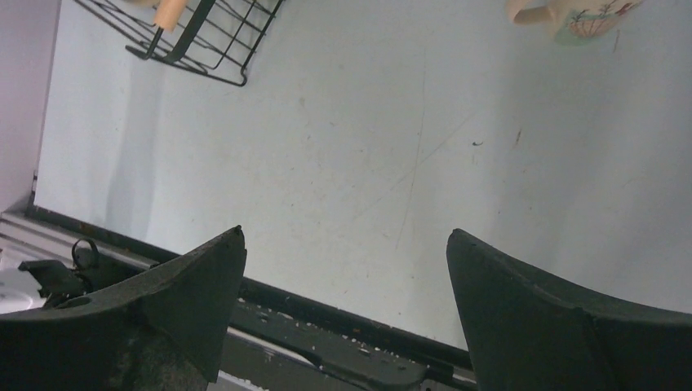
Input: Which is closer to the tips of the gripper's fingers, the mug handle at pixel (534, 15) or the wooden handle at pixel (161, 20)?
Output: The wooden handle.
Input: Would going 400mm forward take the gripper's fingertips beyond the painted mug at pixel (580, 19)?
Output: Yes.
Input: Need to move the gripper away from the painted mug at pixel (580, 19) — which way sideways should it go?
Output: Left.
